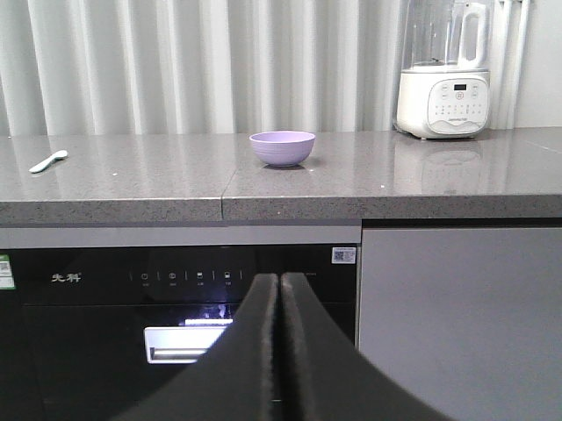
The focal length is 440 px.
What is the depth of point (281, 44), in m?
1.253
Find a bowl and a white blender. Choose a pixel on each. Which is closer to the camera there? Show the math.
Bowl: at (287, 148), depth ≈ 82.7 cm
White blender: at (443, 96), depth ≈ 104.9 cm
Comparison: 82.7 < 104.9
Closer to the camera: bowl
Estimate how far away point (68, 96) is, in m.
1.338
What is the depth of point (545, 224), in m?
0.705
